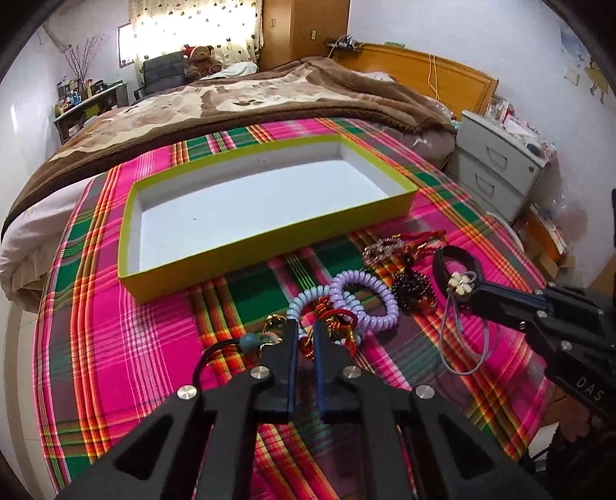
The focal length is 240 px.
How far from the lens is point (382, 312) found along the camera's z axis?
16.5cm

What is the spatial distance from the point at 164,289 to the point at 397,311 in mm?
171

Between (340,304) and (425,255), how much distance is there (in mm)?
112

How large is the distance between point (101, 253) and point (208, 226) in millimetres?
129

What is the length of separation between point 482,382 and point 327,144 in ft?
1.06

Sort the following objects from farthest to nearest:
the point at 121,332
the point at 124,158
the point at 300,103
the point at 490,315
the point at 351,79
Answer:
the point at 351,79 → the point at 300,103 → the point at 124,158 → the point at 121,332 → the point at 490,315

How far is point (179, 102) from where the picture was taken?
82.0cm

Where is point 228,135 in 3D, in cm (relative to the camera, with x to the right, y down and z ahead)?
(-13.3, -22.4, 35.3)

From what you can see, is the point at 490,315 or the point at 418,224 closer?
the point at 490,315

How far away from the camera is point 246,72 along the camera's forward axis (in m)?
1.67

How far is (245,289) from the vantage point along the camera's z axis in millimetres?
170

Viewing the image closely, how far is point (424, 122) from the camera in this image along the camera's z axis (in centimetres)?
65.8

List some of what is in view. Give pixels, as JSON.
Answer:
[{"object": "red cord bracelet", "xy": [339, 321]}, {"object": "green-rimmed box", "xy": [269, 230]}]

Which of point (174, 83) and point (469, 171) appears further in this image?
point (174, 83)

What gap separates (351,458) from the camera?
100 mm

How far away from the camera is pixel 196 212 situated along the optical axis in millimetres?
220

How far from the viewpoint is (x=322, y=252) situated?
0.20 m

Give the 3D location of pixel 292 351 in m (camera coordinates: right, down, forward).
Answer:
(-0.005, 0.037, 0.095)
